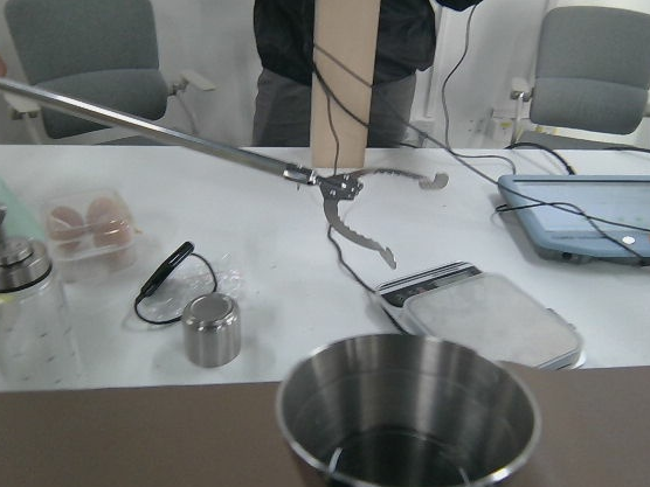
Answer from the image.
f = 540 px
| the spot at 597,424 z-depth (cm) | 37 |
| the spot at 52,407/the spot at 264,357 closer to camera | spot at 52,407 |
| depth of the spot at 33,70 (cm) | 169 |
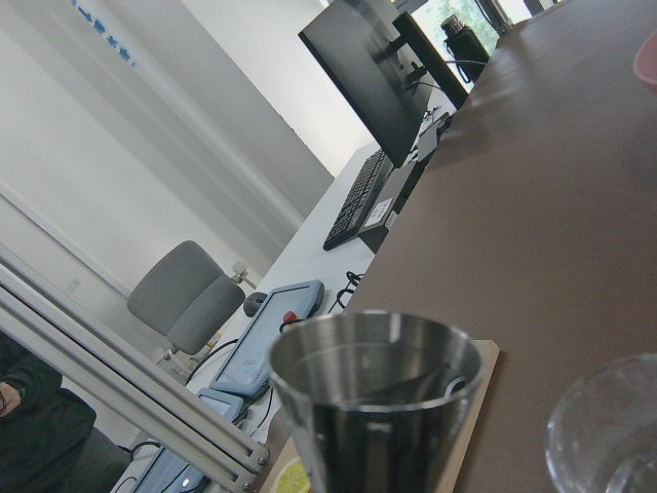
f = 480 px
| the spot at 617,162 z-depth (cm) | 56 |
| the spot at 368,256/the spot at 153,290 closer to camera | spot at 368,256 |
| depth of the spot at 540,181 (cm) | 64 |
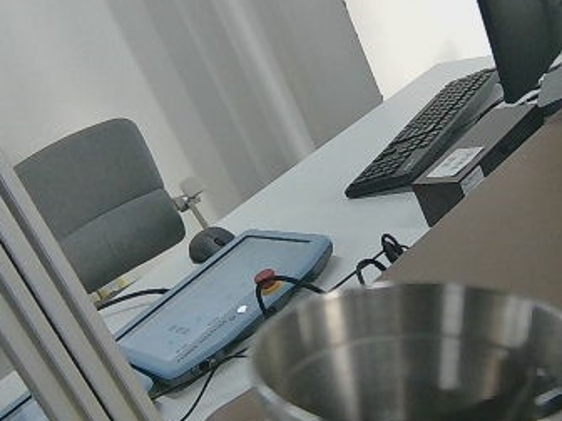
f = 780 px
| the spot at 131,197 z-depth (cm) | 239 |
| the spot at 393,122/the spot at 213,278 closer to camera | spot at 213,278 |
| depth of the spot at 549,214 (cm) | 72 |
